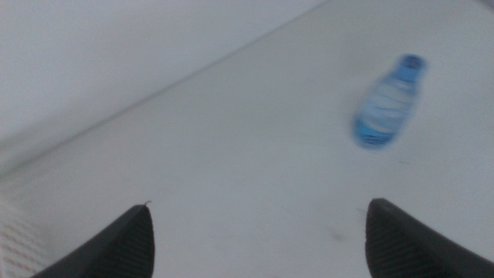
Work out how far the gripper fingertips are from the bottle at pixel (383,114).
about 14.7 inches
